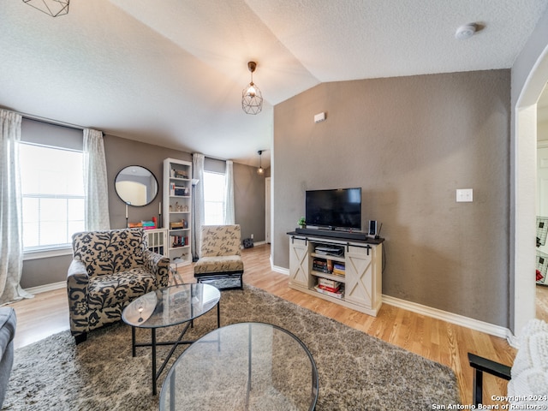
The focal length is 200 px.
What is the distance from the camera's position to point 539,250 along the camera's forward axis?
2.92 metres

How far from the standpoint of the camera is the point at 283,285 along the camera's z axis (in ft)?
9.73

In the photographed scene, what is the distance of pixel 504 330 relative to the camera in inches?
71.4

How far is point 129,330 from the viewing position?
1.87 meters

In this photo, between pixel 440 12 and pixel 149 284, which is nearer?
pixel 440 12

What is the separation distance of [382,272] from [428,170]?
4.19 feet

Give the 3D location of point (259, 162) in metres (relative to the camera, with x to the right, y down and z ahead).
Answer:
(-0.44, -1.27, 5.89)

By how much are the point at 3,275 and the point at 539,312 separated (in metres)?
6.14

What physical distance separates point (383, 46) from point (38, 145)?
4561 mm

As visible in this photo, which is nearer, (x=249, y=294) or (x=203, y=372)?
(x=203, y=372)

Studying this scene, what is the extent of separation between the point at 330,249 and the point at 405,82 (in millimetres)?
2146

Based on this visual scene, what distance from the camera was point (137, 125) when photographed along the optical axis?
336cm

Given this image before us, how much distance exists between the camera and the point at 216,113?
346 cm

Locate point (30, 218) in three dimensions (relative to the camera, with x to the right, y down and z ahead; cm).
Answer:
(-347, 19, 285)

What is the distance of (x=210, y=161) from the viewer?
5.07m

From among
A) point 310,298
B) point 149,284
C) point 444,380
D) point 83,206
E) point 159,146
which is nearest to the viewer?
point 444,380

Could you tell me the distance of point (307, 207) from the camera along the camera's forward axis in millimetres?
2902

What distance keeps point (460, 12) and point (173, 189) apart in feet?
14.8

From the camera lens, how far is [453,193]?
6.73ft

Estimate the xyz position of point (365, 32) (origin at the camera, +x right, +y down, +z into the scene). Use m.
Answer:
(0.79, -1.50, 1.73)

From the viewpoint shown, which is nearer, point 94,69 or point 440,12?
point 440,12

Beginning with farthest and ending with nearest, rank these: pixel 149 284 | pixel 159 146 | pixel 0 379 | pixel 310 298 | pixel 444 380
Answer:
1. pixel 159 146
2. pixel 310 298
3. pixel 149 284
4. pixel 444 380
5. pixel 0 379

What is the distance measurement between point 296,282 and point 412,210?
5.60 feet
